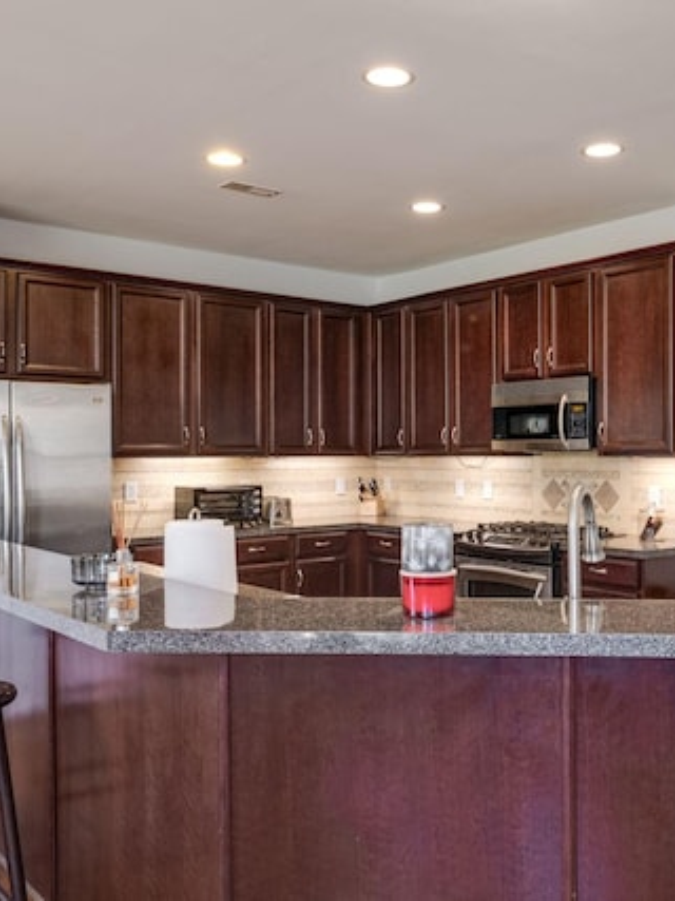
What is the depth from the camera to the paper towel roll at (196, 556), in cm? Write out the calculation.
Opposite edges: (163, 556), (236, 556)
Physical size across the view ~ 19.7 cm
Apparent size = 236 - 163 = 73 px
Focal length ~ 930 px
Depth = focal length * physical size / apparent size = 930 * 19.7 / 73 = 251.0 cm
